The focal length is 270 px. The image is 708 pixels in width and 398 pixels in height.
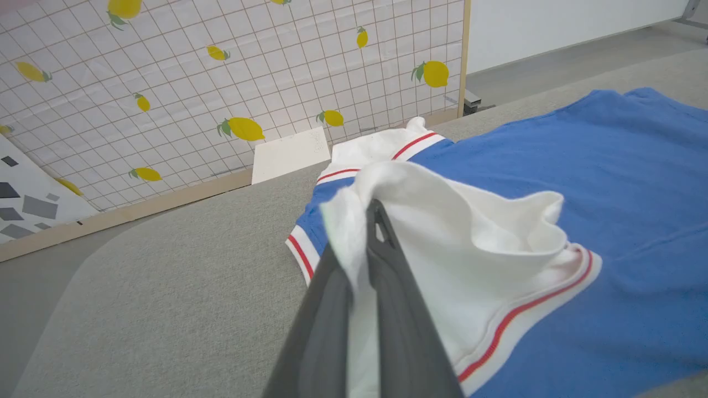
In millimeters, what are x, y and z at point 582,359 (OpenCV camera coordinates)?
(139, 103, 153)

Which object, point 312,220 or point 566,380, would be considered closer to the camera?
point 566,380

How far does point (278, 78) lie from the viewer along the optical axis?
72.4 centimetres

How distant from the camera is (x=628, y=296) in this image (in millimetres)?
171

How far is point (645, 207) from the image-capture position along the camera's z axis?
21.1 cm

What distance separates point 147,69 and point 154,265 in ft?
1.905

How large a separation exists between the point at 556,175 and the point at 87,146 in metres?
1.054

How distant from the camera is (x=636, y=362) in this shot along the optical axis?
5.77 inches

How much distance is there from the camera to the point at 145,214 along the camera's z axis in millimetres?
928

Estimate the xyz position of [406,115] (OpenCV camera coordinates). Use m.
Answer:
(0.179, -0.240, 0.878)

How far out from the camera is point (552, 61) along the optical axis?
108.1cm

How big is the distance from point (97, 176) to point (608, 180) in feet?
3.788

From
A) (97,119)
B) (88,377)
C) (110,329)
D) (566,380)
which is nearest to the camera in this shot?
(566,380)

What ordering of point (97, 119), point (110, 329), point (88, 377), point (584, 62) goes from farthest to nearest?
point (584, 62)
point (97, 119)
point (110, 329)
point (88, 377)

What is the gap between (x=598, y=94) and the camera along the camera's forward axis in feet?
0.976

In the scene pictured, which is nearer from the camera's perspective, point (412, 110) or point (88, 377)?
point (88, 377)

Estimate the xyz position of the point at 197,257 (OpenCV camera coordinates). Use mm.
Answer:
(-164, 74, 282)

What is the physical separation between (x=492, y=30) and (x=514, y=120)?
830 millimetres

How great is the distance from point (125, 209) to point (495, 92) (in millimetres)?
1459

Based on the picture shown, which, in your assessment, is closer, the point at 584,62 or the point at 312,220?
the point at 312,220

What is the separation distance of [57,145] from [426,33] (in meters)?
1.057

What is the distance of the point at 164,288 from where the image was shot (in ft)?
0.867

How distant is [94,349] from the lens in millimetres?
236
